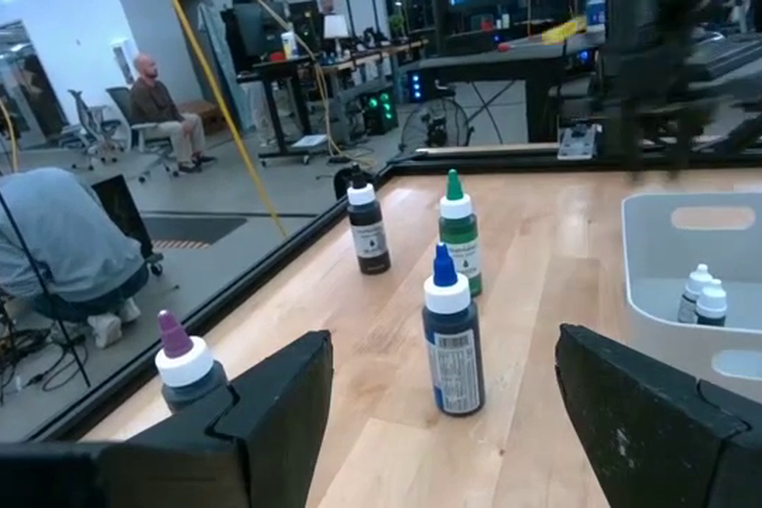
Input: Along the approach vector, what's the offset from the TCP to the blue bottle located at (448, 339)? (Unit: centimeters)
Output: approx. 14.7 centimeters
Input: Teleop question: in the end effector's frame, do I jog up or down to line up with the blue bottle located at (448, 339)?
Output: down
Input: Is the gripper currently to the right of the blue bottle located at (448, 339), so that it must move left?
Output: no
